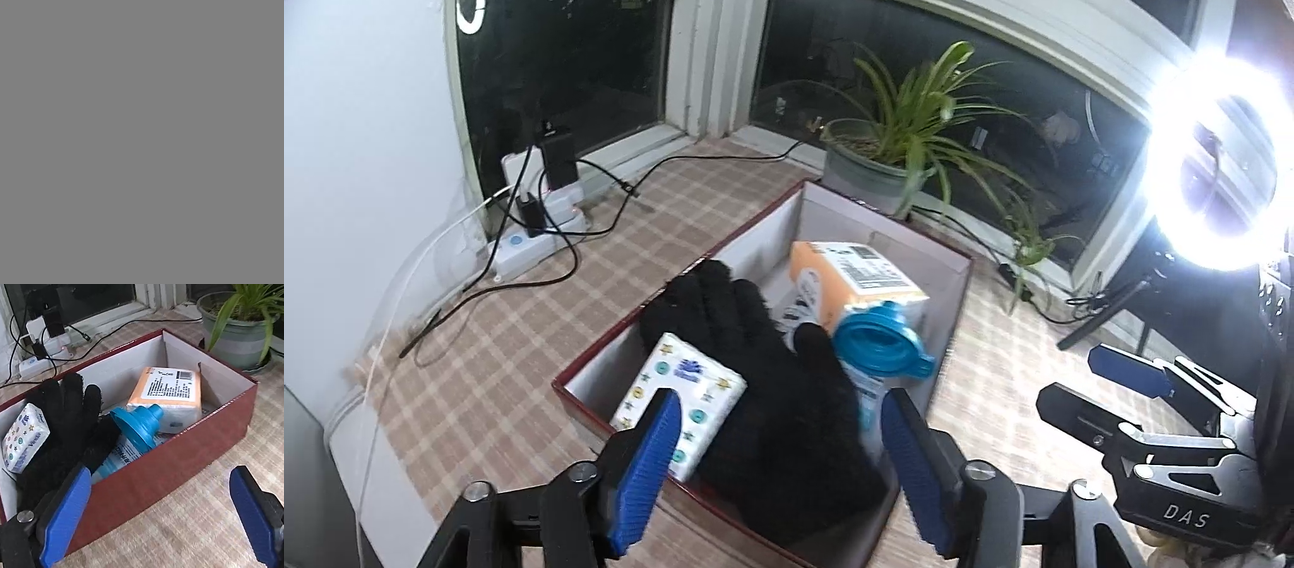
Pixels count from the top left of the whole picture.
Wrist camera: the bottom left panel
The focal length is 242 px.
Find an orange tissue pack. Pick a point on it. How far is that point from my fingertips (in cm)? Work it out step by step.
Where the fingertips would meet: pixel (161, 472), depth ~ 12.9 cm
Orange tissue pack: pixel (170, 389), depth ~ 29.3 cm
Forward = object depth - fingertip depth = 29.3 - 12.9 = 16.4 cm
Right of the fingertips ~ 1.2 cm
Down from the fingertips ~ -5.7 cm
Distance = sqrt(forward**2 + right**2 + down**2) = sqrt(16.4**2 + 1.2**2 + (-5.7)**2) = 17.4 cm
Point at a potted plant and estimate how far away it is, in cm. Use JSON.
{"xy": [240, 330], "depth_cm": 36.7}
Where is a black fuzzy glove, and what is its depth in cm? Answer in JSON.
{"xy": [65, 431], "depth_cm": 26.4}
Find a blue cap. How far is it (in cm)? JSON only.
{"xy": [141, 426], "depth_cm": 23.5}
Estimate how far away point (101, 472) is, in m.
0.23
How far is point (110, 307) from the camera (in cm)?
65.5
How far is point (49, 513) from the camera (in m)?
0.07
